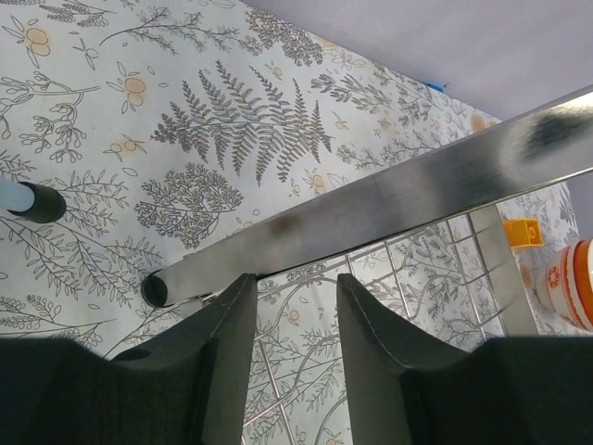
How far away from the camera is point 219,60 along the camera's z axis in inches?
12.23

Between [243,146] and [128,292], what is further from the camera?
[243,146]

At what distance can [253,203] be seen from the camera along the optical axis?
0.297m

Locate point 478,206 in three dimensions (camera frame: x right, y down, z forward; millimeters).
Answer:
(51, -4, 110)

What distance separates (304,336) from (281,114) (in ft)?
0.588

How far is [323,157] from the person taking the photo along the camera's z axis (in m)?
0.348

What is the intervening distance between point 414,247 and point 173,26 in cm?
28.3

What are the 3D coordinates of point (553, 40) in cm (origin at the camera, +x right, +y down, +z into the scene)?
(27.1, -19.2, 41.3)

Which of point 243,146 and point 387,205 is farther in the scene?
point 243,146

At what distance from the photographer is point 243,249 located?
154 mm

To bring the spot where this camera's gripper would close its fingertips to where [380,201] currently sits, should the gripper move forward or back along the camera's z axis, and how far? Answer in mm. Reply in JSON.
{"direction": "back", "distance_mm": 30}

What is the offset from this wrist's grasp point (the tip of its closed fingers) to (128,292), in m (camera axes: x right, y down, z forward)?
(-0.099, 0.021, 0.085)

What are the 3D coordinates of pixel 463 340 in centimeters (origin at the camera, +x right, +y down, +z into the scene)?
(17.0, 12.0, 39.9)

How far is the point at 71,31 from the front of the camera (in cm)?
25.2

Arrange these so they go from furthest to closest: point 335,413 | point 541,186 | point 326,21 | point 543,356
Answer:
1. point 326,21
2. point 335,413
3. point 541,186
4. point 543,356

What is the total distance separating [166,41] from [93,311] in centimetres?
19.2

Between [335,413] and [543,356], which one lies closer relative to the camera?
[543,356]

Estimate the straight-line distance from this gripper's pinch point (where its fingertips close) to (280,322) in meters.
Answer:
0.147

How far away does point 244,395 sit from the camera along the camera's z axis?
0.392 ft

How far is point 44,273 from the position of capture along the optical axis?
0.213 metres

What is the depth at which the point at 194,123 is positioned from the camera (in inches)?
11.21

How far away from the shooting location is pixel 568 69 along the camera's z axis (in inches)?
18.23

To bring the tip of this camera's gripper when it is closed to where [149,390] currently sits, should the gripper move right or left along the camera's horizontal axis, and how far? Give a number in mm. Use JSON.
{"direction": "left", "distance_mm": 18}

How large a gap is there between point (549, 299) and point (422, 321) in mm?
233

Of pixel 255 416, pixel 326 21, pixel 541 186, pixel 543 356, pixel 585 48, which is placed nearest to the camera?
pixel 543 356

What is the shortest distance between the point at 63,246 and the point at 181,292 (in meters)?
0.075

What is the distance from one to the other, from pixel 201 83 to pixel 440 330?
0.309 meters
